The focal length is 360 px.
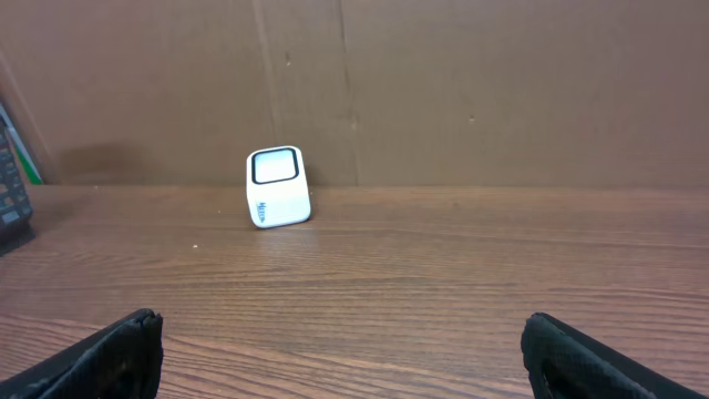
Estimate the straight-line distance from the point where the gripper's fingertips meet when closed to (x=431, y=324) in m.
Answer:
0.268

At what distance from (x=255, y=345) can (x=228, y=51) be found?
49.5cm

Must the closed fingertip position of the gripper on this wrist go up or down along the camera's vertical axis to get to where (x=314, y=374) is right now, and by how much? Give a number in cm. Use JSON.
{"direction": "down", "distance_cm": 11.3}

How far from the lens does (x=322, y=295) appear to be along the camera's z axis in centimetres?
39.2

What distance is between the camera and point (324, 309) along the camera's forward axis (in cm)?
37.1

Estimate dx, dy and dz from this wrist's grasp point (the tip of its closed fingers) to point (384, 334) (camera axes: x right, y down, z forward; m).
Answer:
(0.031, 0.091, 0.237)

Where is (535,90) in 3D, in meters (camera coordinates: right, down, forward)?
(0.268, -0.157, 0.520)

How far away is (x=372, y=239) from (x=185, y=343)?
0.249 metres

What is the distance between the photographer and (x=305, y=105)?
2.043 ft

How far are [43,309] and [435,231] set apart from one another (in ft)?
1.604

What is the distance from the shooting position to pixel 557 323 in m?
0.083

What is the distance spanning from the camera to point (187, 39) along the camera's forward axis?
0.626m

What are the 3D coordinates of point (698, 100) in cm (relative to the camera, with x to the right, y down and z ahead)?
(46.3, -13.0, 47.5)

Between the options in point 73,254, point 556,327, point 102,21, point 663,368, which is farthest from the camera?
point 102,21

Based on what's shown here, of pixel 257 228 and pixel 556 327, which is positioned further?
pixel 257 228

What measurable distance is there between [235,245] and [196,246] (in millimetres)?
59

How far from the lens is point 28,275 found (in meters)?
0.491

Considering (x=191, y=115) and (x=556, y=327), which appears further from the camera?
(x=191, y=115)

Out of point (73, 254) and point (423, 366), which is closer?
point (423, 366)

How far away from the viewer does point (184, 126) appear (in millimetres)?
710

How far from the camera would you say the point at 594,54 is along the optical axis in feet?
1.582

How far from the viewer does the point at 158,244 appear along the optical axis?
53.2 centimetres

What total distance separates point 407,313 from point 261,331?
14.4 centimetres

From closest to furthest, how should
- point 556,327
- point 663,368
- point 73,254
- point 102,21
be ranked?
point 556,327 → point 663,368 → point 73,254 → point 102,21

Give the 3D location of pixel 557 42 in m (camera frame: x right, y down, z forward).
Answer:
(0.283, -0.212, 0.487)

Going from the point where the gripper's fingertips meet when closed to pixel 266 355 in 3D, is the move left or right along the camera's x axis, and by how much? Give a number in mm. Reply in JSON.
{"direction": "left", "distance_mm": 77}

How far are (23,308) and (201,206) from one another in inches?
10.93
